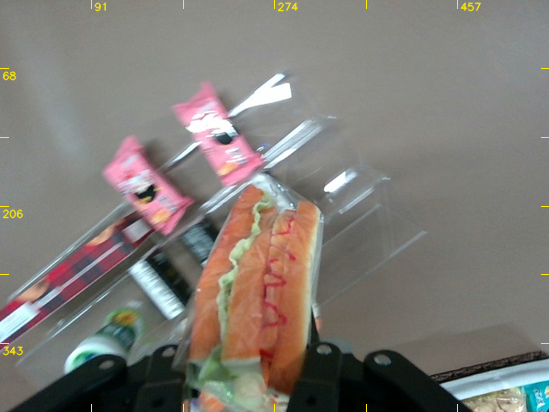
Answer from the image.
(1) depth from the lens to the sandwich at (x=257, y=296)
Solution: 0.131m
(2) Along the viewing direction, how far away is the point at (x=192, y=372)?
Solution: 0.110m
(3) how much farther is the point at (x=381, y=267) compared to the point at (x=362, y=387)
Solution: 0.412m
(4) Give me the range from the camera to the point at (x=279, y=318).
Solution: 0.124m
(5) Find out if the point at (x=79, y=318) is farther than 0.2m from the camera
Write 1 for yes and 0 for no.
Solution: 1
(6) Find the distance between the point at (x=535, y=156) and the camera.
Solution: 0.481m
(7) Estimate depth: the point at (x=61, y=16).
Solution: 0.440m
